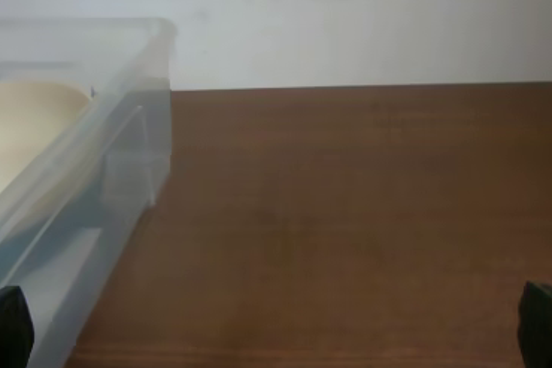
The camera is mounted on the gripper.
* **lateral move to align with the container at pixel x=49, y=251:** 10.8 centimetres left.
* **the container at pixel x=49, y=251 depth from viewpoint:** 24.3 centimetres.
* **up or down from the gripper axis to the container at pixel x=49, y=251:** Down.
